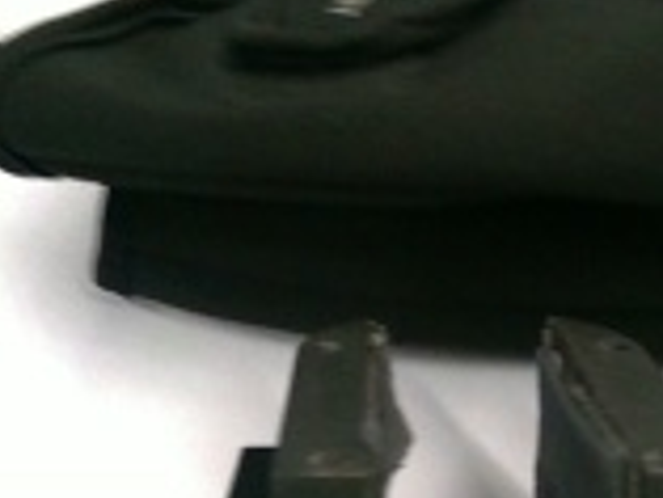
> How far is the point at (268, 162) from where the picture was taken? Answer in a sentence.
Its depth is about 122 millimetres.
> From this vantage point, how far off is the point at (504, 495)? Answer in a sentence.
It's about 121 millimetres away.
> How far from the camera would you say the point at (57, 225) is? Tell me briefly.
162 millimetres or so.
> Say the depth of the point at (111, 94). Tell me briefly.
Maybe 132 millimetres.
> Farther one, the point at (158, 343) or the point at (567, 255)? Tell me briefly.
The point at (158, 343), I'd say.
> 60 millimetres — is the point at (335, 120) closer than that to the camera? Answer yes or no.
no
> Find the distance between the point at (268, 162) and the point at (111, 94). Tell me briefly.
Best guess: 26 millimetres.
